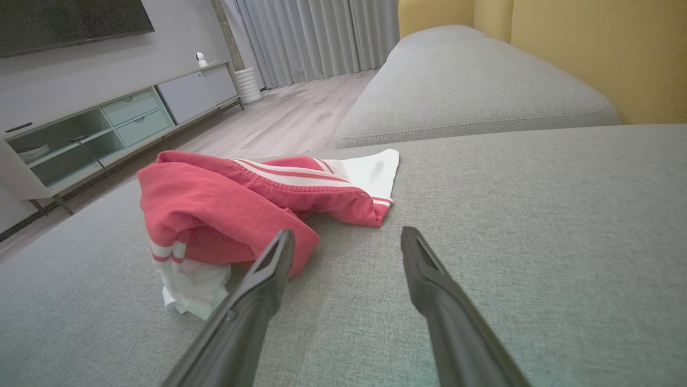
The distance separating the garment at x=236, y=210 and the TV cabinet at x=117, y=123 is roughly 217 cm.
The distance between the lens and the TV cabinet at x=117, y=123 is 168 cm.
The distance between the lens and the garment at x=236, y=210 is 16 cm.
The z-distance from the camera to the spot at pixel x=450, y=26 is 194 cm.
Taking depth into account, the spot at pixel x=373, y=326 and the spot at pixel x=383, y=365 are 2 cm apart.
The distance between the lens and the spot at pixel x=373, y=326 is 15 cm.
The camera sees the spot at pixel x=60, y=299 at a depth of 25 cm.
